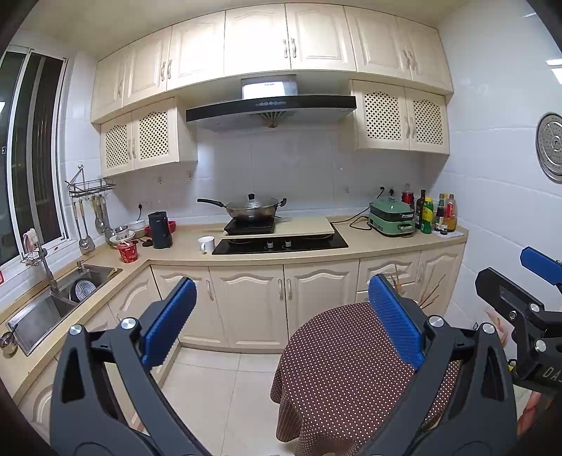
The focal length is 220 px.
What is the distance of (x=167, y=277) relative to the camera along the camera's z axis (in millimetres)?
1122

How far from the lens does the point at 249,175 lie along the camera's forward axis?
1549 mm

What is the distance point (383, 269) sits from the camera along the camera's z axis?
1.094 metres

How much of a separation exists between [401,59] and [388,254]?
1.191 m

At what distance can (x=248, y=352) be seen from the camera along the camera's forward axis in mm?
1281

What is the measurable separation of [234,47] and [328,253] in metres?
1.259

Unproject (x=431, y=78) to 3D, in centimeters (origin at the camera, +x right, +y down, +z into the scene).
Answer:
(96.6, -88.5, 92.9)

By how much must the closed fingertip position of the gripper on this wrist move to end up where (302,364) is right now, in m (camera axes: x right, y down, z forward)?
(0.062, 0.399, 0.391)

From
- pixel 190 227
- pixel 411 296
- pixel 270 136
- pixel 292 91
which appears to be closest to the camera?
pixel 292 91

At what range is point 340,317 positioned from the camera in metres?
0.718

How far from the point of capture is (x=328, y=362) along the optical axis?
519 mm

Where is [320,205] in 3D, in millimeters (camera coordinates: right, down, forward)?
(290, -80, 1594)

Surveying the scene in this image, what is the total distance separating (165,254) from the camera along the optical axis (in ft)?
3.822

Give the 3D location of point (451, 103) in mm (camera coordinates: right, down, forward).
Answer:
(1173, -778, 997)

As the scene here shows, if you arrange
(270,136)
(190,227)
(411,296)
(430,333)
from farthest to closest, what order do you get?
(190,227) > (270,136) > (411,296) > (430,333)

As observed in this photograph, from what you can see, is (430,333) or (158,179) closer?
(430,333)

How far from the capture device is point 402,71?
937mm

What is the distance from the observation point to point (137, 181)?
1.548 m

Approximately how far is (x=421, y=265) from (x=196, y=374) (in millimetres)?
1586

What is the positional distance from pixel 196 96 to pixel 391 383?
5.560ft

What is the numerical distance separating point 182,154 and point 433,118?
170.9 cm

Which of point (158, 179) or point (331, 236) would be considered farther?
point (158, 179)

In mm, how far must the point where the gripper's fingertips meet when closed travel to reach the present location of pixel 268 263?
980

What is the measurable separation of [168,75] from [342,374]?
1.634m

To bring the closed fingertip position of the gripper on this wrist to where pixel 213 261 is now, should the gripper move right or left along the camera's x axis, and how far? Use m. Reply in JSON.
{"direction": "left", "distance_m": 0.358}

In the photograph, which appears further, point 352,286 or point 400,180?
point 400,180

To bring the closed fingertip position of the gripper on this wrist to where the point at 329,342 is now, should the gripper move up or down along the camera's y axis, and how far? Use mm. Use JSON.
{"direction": "down", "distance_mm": 372}
